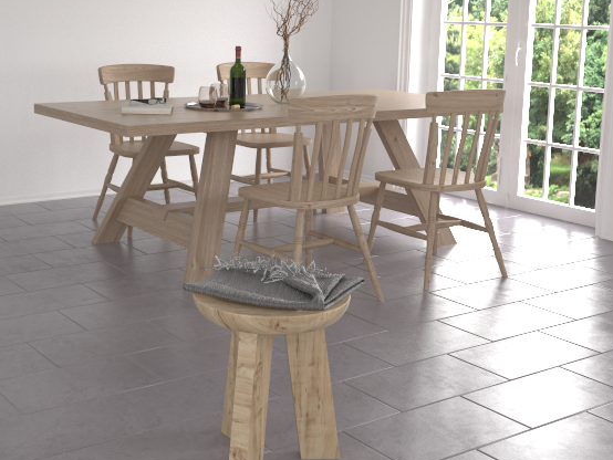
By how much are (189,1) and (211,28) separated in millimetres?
252

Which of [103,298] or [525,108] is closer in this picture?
[103,298]

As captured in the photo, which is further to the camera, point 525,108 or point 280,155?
point 280,155

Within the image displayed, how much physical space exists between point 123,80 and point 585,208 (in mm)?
2838

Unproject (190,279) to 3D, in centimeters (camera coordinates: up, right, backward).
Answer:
(-22, -52, -438)

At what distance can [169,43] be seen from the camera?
6.47 metres

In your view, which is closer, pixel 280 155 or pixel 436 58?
pixel 436 58

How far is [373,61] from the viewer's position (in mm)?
6955

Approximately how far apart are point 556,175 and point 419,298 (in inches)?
82.9

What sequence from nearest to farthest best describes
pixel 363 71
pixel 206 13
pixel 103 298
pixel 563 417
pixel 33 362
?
pixel 563 417 → pixel 33 362 → pixel 103 298 → pixel 206 13 → pixel 363 71

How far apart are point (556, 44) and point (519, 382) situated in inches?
122

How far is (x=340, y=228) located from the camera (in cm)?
565

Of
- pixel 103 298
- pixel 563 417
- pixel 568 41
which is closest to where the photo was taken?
pixel 563 417

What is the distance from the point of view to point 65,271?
4.58 metres

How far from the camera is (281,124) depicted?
4.50 meters

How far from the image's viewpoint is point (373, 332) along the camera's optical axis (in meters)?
3.89

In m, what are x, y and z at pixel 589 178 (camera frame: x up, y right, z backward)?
(0.31, 1.67, -5.90)

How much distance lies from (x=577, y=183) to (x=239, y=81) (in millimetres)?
2320

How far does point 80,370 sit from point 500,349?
155 cm

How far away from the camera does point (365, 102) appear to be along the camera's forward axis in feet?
13.2

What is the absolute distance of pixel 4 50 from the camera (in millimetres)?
5792

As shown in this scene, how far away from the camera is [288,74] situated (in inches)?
195

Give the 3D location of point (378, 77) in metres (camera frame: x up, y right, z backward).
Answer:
(1.08, 0.51, -6.93)
